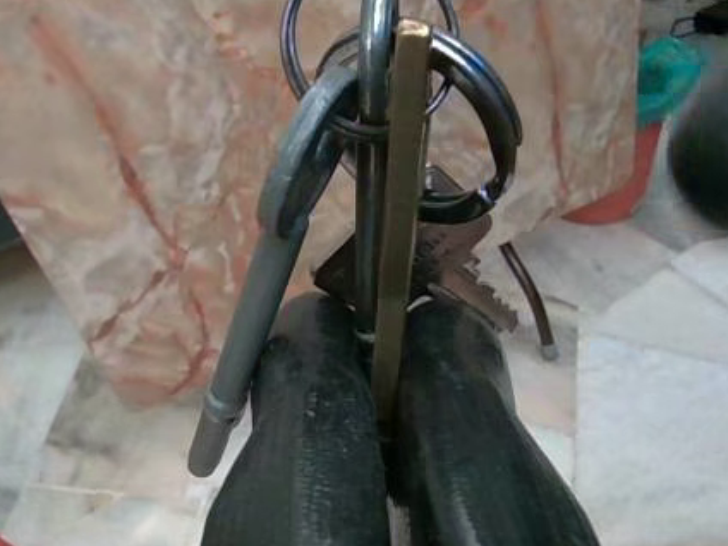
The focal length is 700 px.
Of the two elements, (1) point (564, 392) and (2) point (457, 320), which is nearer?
(2) point (457, 320)

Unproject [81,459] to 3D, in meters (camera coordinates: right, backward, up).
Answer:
(-0.495, -1.179, -0.326)

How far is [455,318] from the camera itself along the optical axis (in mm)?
85

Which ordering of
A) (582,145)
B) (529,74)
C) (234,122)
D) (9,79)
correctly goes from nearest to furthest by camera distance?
(9,79) < (234,122) < (529,74) < (582,145)

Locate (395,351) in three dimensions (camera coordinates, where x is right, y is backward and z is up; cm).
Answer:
(0.4, -7.9, -0.9)

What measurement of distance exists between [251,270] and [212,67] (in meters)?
0.727

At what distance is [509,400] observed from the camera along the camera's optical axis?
7.3 cm

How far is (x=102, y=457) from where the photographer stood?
46.25 inches

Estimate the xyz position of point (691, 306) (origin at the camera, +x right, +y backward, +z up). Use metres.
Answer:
(0.555, -1.222, -0.058)

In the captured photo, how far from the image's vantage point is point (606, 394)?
1105 millimetres

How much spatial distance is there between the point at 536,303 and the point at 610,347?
0.156m

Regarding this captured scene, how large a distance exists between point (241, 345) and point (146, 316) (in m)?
0.817

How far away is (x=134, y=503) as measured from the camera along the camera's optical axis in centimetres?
108.9

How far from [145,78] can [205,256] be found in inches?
8.91

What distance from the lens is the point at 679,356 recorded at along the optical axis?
1.141 meters

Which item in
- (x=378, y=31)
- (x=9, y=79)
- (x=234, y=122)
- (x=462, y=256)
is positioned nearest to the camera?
(x=378, y=31)

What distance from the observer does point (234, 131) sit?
803mm

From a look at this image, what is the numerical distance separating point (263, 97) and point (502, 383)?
0.765 meters

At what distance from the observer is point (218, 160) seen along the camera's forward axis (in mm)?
811

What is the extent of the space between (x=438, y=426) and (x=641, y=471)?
1.032m

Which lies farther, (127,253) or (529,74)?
(529,74)

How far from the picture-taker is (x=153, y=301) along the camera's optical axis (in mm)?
855

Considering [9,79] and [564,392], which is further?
[564,392]
